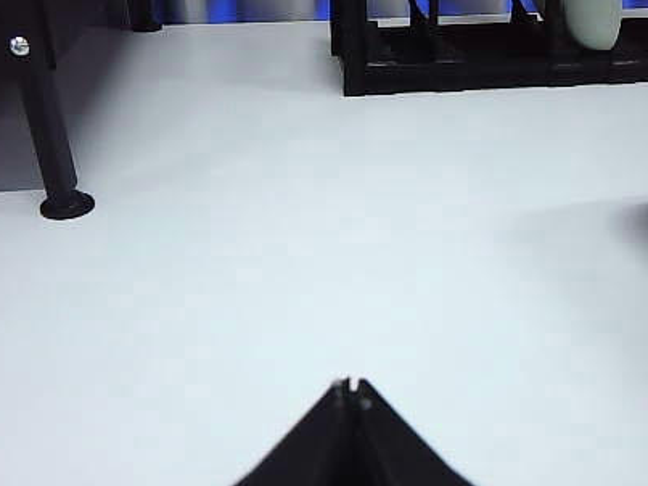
Compute the depth of the spot at 179,387 in camera coordinates.
[1] 0.483 m [2] 0.296 m [3] 0.789 m
2

Compute the depth of the spot at 335,76 in camera coordinates.
[1] 0.608 m [2] 1.319 m
1

Compute the depth of the spot at 505,295 in camera coordinates.
[1] 0.209 m [2] 0.344 m
2

Compute the depth of the spot at 147,369 in camera coordinates.
[1] 0.196 m [2] 0.305 m
2

Compute the depth of the spot at 467,298 in camera coordinates.
[1] 0.342 m [2] 0.157 m
1

Compute the depth of the spot at 143,324 in camera coordinates.
[1] 0.736 m [2] 0.221 m [3] 0.493 m [4] 0.331 m
4

How far away from the viewer does the spot at 336,406 sit?
[1] 0.114 m [2] 0.069 m
1

Can you measure the spot at 179,387 to the spot at 505,295?
[1] 0.074 m [2] 0.156 m
2

